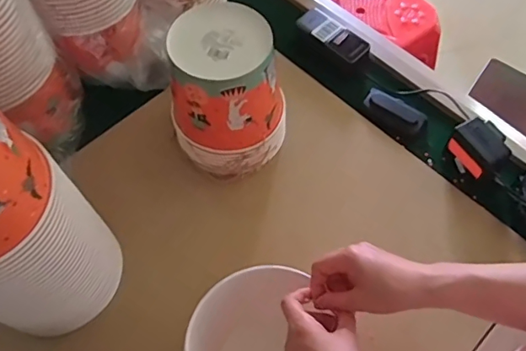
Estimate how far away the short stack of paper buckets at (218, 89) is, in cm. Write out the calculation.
Opposite edges: (215, 2), (236, 175)
Actual size ≈ 23.7 cm
Apparent size = √((236 − 215)² + (175 − 2)²) = 174 px
Focal length ≈ 500 px
Distance = focal length × actual size ÷ apparent size = 500 × 23.7 ÷ 174 = 68.1 cm
